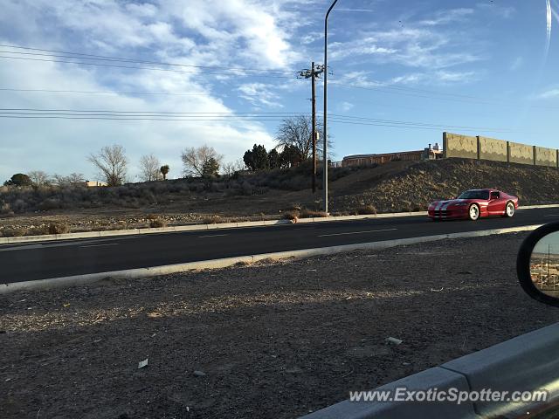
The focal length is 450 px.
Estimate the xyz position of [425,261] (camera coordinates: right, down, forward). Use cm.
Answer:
(289, 103, 882)

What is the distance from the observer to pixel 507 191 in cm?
4372

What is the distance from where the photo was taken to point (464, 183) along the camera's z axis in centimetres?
4284

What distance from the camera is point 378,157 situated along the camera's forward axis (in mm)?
62156

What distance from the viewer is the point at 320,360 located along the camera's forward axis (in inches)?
149

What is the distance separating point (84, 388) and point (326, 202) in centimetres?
2452

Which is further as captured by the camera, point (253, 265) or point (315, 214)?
point (315, 214)

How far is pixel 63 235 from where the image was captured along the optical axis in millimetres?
19688

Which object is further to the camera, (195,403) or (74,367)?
(74,367)

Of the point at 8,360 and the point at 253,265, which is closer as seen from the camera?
the point at 8,360

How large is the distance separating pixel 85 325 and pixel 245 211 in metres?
28.7

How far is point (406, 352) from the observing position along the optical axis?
3.93m

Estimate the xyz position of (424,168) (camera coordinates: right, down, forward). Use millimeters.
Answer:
(14234, -3999, 43906)

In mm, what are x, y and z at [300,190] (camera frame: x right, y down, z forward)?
(2436, -2137, 50750)

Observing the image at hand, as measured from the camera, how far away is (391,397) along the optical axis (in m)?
2.67

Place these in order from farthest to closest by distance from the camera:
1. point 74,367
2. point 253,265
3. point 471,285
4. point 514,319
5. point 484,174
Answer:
point 484,174 → point 253,265 → point 471,285 → point 514,319 → point 74,367

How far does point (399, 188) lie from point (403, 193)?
996 millimetres

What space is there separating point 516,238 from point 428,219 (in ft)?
34.7

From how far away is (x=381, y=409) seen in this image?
255 cm

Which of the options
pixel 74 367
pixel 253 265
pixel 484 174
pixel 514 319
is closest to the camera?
pixel 74 367

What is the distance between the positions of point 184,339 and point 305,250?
6845mm

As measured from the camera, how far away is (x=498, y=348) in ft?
10.7

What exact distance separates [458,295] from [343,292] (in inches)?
59.2
